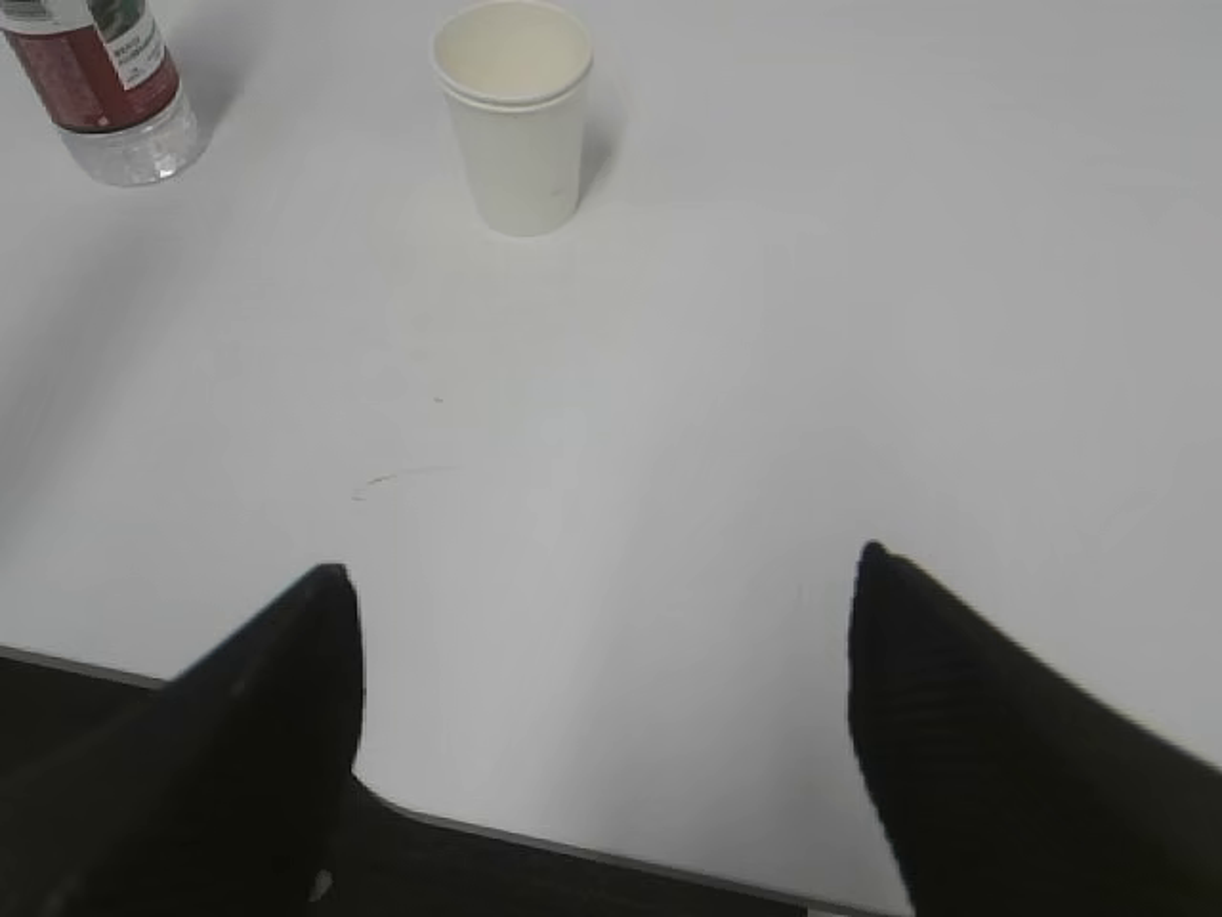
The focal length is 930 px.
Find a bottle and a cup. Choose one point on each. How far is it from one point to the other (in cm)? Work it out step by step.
Bottle: at (96, 58), depth ≈ 43.0 cm
Cup: at (510, 58), depth ≈ 43.8 cm
Offset in the image plane ≈ 18.7 cm
Depth offset = 43.8 − 43.0 = 0.8 cm
Straight-line distance = √(offset in the image plane² + depth offset²) = √(18.7² + 0.8²) = 18.7 cm
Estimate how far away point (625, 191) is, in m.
0.49
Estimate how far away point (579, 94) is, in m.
0.42
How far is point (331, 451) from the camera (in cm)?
40.3
